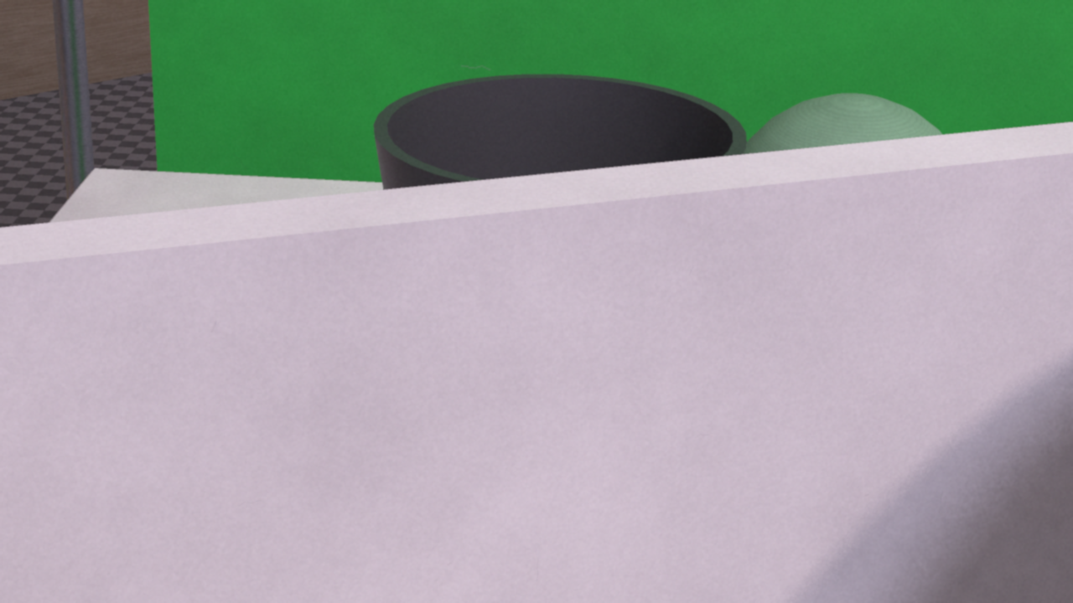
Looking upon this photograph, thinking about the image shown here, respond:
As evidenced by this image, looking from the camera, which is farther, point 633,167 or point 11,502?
point 633,167

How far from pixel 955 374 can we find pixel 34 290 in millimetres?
144

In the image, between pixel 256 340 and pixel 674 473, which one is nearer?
pixel 256 340

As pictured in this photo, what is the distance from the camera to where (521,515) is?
0.959 feet

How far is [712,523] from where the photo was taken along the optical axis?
305mm

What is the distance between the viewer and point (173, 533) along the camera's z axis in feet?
0.896

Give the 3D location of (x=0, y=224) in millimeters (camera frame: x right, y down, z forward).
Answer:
(-790, -114, 2882)

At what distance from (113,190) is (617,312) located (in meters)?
0.365

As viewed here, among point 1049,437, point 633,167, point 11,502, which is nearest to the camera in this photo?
point 11,502

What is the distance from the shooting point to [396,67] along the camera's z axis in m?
0.741

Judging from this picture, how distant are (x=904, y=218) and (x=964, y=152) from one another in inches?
0.61

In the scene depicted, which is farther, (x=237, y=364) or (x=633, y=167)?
(x=633, y=167)

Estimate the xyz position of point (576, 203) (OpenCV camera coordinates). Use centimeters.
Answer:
(0.6, -1.4, 27.5)

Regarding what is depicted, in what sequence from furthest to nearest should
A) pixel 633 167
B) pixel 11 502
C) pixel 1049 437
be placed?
pixel 1049 437 > pixel 633 167 > pixel 11 502

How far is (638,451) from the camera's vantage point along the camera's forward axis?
295 mm

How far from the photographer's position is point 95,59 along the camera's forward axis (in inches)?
138.27

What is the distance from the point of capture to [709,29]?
2.383 feet

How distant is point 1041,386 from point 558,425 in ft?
0.277

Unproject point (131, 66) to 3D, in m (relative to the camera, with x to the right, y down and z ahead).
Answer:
(-0.738, -0.428, 3.563)

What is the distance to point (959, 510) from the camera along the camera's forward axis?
0.322m

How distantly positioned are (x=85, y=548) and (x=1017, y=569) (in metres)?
0.157

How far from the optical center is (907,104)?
0.732m

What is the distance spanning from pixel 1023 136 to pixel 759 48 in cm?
42.5
